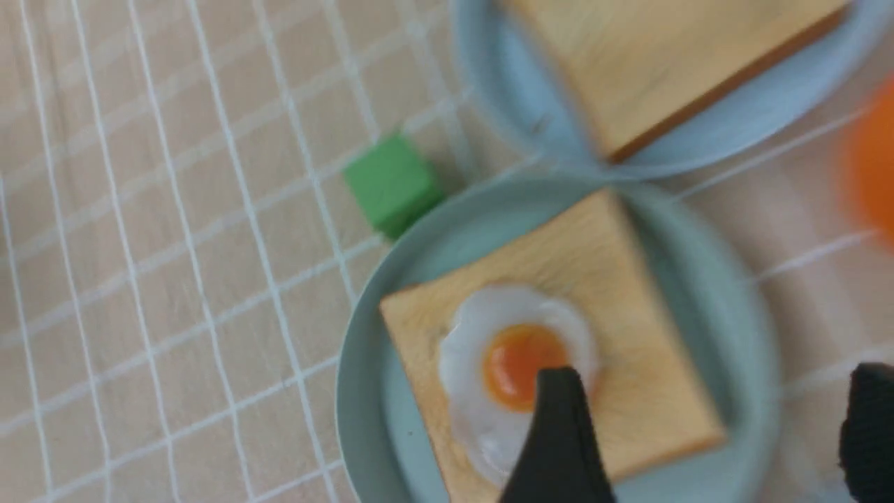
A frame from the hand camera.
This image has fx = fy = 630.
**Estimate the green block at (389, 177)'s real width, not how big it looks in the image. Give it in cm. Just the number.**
3.8

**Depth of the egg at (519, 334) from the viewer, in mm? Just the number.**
276

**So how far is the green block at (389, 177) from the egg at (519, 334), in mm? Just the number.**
96

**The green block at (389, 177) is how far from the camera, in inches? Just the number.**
11.7

